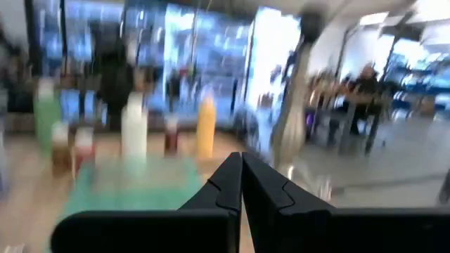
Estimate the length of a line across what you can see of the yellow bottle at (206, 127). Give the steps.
Real size ≈ 4.6 cm
Edge pixels: (197, 126), (214, 128)
Size in the image = √((214 − 197)² + (128 − 126)²) = 17 px
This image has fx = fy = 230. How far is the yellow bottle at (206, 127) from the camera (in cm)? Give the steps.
Depth = focal length × real size / size in the image = 230 × 4.6 / 17 = 62.2 cm
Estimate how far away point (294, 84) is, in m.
0.36
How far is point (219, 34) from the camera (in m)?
3.69
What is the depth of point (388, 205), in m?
2.08
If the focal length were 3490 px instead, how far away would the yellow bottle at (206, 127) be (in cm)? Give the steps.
Depth = focal length × real size / size in the image = 3490 × 4.6 / 17 = 944.4 cm
